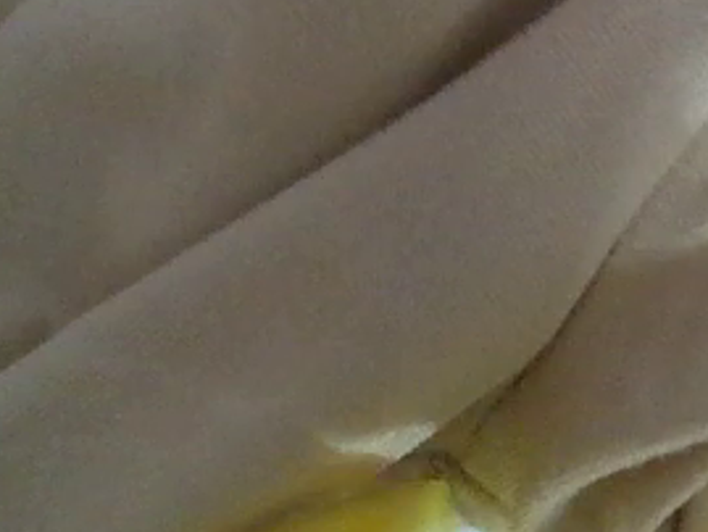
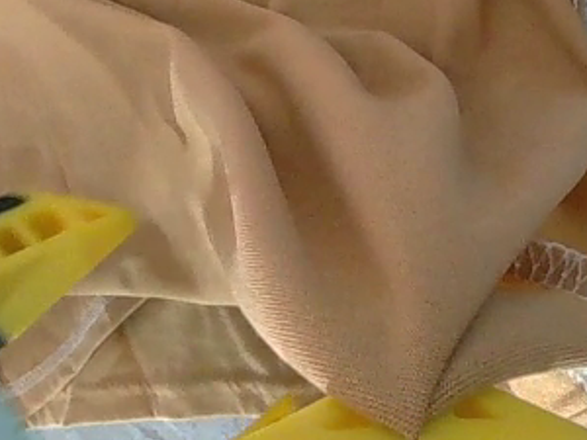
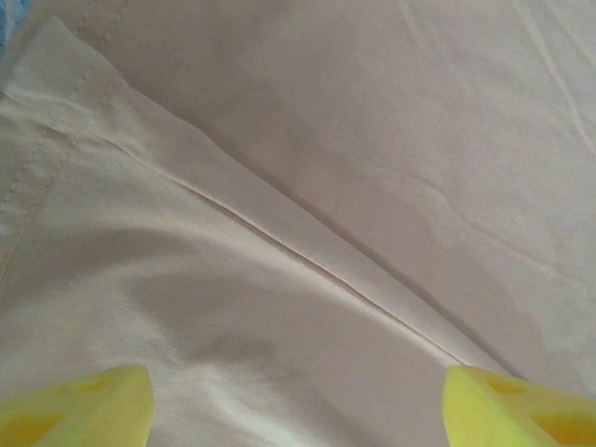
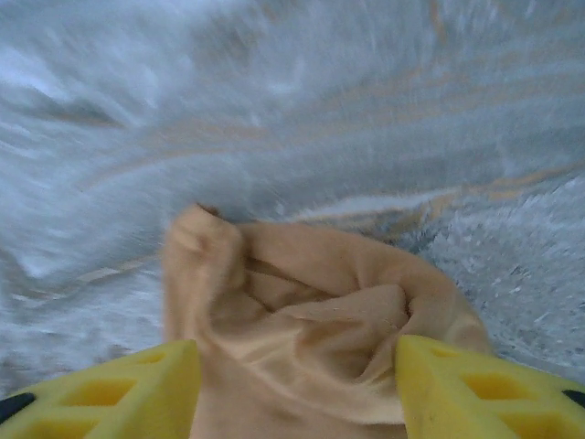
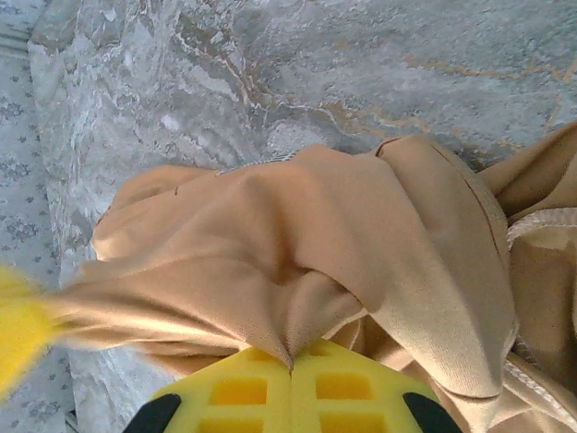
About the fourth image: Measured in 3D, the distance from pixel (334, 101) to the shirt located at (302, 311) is 8.1 centimetres.
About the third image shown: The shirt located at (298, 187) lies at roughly 13.9 centimetres from the camera.
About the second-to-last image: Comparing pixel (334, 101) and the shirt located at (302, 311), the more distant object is pixel (334, 101).
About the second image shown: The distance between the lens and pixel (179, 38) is 30.6 centimetres.
